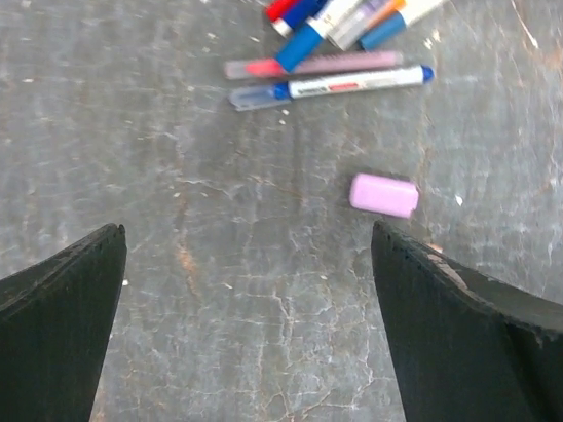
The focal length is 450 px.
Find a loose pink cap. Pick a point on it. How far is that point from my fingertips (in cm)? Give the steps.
Where the fingertips would meet: pixel (246, 232), depth ≈ 14.9 cm
Loose pink cap: pixel (384, 195), depth ≈ 28.8 cm
Ahead = object depth - fingertip depth = 28.8 - 14.9 = 13.9 cm
Right of the fingertips ≈ 8.8 cm
Down from the fingertips ≈ -0.6 cm
Distance = sqrt(ahead^2 + right^2 + down^2) = sqrt(13.9^2 + 8.8^2 + (-0.6)^2) = 16.5 cm
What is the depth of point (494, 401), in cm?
7.4
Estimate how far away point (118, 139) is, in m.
0.341
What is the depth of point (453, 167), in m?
0.296
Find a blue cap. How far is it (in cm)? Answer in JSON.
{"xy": [300, 45], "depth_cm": 28.4}
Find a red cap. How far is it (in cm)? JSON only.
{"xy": [288, 2], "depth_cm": 29.7}
